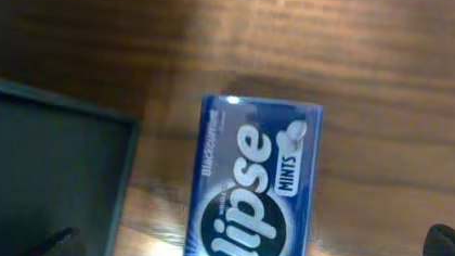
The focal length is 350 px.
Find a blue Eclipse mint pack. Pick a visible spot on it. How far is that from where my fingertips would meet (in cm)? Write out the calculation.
Where the fingertips would meet: pixel (249, 254), depth ~ 9.5 cm
Blue Eclipse mint pack: pixel (259, 137), depth ~ 10.8 cm
Ahead = object depth - fingertip depth = 10.8 - 9.5 = 1.3 cm
Right of the fingertips ~ 0.3 cm
Down from the fingertips ~ -3.1 cm
Total distance = sqrt(ahead**2 + right**2 + down**2) = sqrt(1.3**2 + 0.3**2 + (-3.1)**2) = 3.4 cm
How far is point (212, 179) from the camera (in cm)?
10.9
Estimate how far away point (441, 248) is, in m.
0.084
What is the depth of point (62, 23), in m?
0.143
